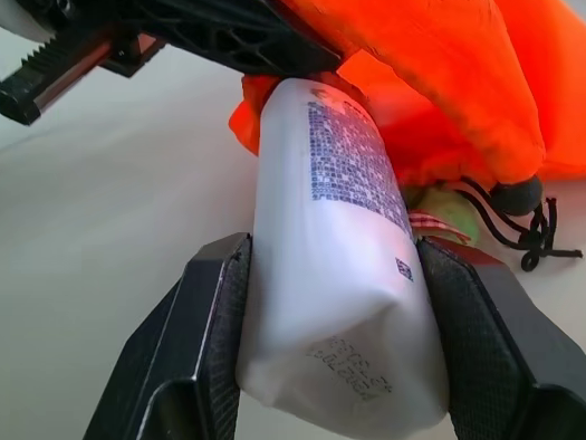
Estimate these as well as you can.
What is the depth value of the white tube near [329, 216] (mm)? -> Looks like 84 mm.
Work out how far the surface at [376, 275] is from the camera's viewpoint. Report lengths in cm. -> It's about 7.3 cm away.
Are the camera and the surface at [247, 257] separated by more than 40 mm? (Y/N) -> Y
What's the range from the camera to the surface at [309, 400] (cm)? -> It's roughly 7.9 cm from the lens.
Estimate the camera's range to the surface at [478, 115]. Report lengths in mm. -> 115 mm.
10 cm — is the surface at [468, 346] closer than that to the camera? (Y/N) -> Y
